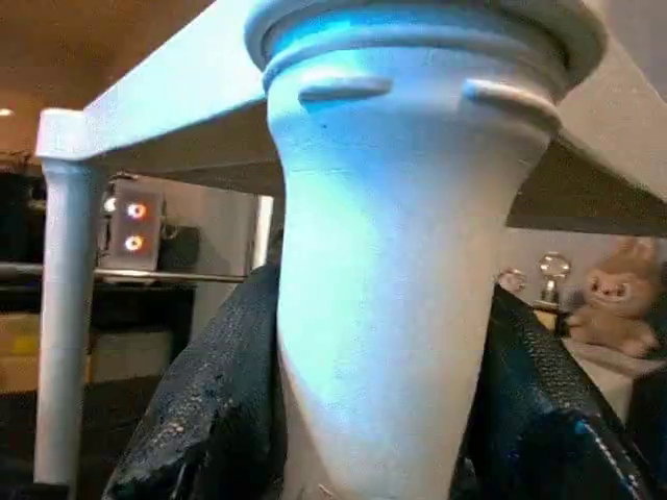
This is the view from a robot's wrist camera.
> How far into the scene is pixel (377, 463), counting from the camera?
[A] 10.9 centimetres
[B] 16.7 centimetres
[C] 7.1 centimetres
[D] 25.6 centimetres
[C] 7.1 centimetres
